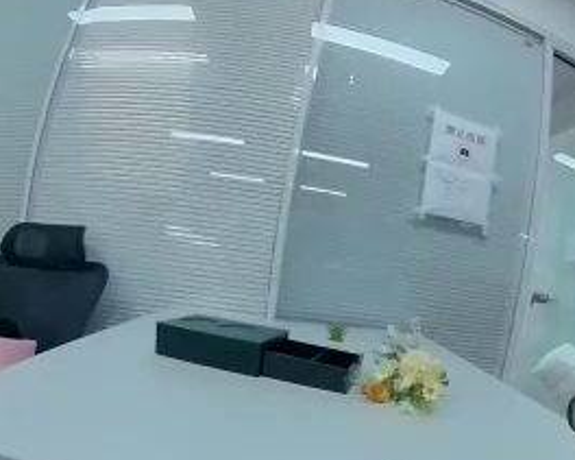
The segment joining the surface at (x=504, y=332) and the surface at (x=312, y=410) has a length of 1.3 m.
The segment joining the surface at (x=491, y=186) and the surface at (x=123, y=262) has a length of 1.6 m.
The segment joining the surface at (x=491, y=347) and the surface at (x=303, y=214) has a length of 1.1 m.
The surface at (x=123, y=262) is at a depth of 1.3 m.
